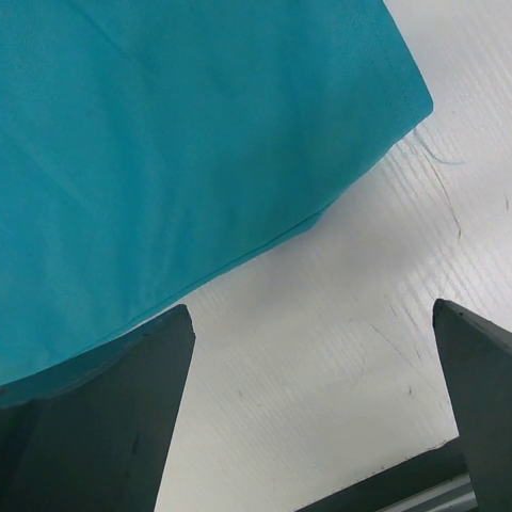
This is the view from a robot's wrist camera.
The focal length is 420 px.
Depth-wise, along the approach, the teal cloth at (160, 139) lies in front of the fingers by 0.11 m.
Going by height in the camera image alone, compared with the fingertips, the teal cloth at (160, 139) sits higher.
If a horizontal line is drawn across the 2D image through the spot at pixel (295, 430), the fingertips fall above it.
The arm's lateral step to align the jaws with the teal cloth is 0.09 m left.
